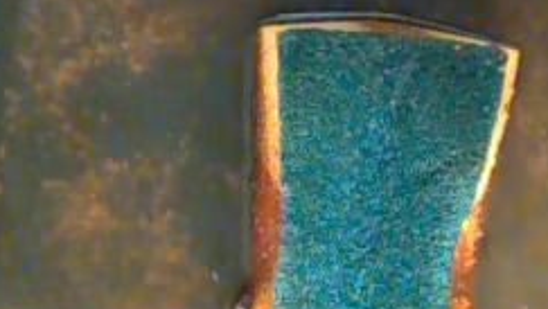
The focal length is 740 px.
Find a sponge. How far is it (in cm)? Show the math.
Position in the image: (384, 91)
Endpoints: (254, 216), (476, 242)
Span in pixels = √((476 - 254)² + (242 - 216)²) = 224 px
Actual span ≈ 4.7 cm
Distance from the camera = focal length · actual span / span in pixels = 740 · 4.7 / 224 = 15.5 cm
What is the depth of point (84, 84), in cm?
17.0
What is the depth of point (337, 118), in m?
0.143
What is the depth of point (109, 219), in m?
0.177
